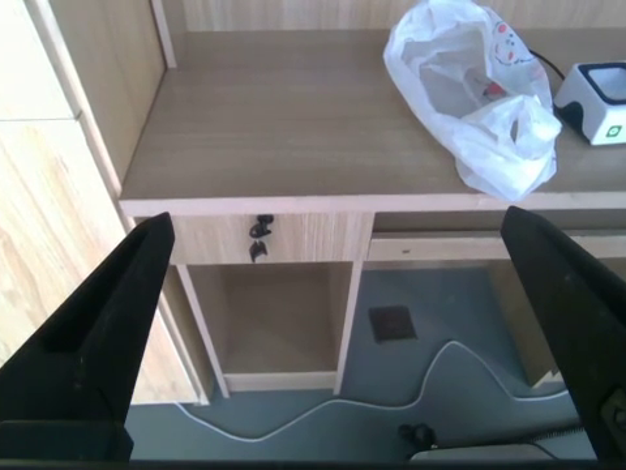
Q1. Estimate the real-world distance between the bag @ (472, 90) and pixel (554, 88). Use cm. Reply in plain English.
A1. A string stretched from the bag @ (472, 90) to pixel (554, 88) would measure 16.3cm.

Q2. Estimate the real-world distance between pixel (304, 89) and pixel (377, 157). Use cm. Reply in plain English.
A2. A string stretched from pixel (304, 89) to pixel (377, 157) would measure 17.2cm.

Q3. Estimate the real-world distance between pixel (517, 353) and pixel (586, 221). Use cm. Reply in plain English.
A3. A string stretched from pixel (517, 353) to pixel (586, 221) would measure 57.2cm.

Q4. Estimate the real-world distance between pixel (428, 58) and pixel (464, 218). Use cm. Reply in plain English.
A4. A string stretched from pixel (428, 58) to pixel (464, 218) would measure 24.0cm.

